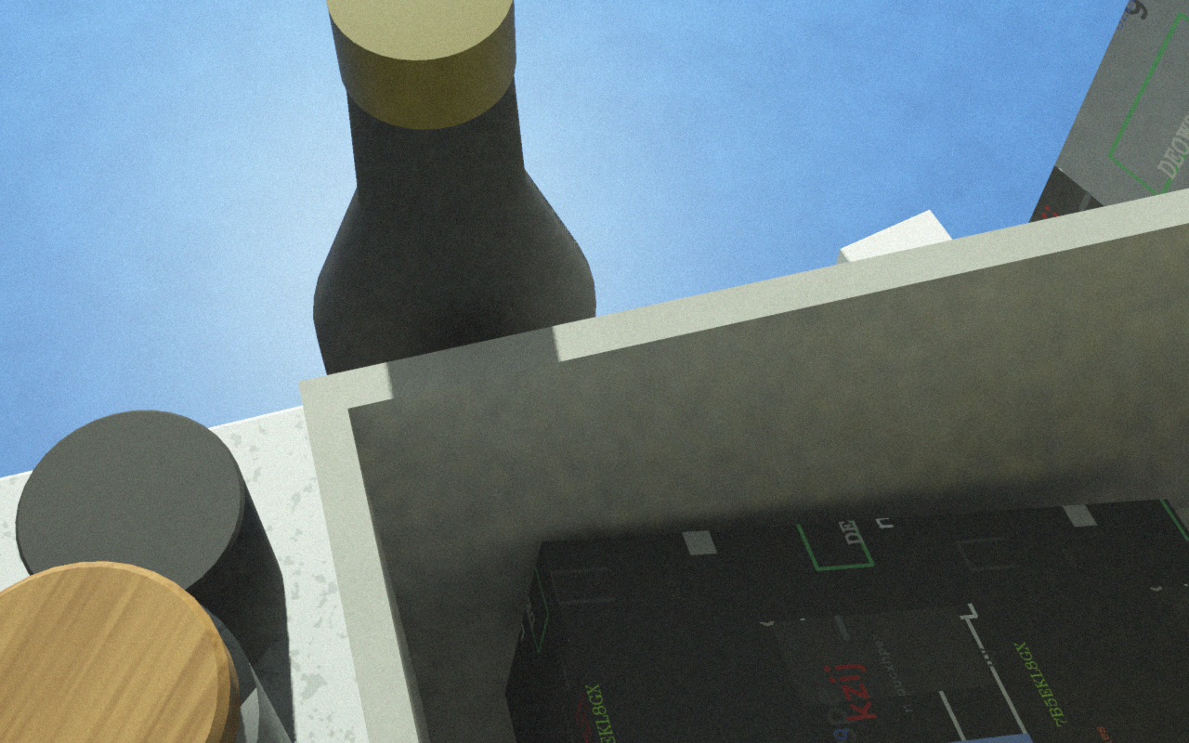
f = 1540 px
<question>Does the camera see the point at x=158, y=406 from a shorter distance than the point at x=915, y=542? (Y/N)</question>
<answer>N</answer>
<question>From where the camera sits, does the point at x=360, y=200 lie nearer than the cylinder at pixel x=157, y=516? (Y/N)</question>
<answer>Y</answer>
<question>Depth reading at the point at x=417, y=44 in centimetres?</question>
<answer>24.1 cm</answer>
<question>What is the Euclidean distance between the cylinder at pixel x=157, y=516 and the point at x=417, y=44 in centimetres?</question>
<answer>18.2 cm</answer>
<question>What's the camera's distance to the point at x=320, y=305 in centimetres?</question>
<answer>31.9 cm</answer>
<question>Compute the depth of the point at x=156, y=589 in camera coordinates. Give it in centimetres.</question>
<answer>31.1 cm</answer>
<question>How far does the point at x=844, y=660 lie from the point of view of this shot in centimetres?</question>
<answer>33.7 cm</answer>
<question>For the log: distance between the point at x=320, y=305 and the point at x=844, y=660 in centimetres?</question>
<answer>13.6 cm</answer>
